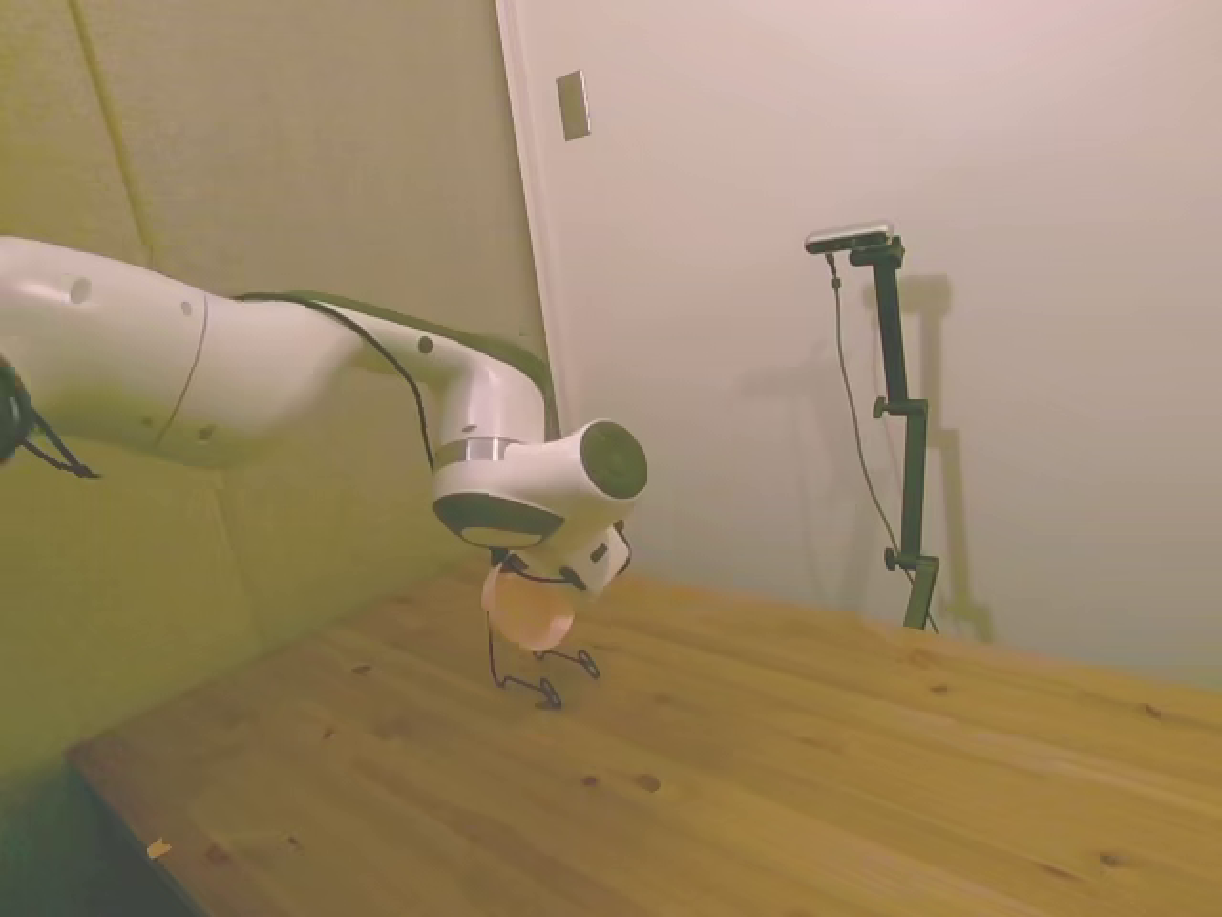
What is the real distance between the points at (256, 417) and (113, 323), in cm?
9.0
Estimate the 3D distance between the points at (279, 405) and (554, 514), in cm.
23.8
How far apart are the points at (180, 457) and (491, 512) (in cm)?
22.5
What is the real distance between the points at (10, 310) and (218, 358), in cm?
9.7
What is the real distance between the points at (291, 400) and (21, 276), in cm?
14.7
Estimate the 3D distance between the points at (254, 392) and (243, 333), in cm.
3.7
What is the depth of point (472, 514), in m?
0.601
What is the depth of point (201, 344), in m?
0.443
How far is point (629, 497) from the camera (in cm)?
61.7
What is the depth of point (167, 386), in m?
0.424
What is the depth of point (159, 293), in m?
0.428
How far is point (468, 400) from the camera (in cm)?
62.9
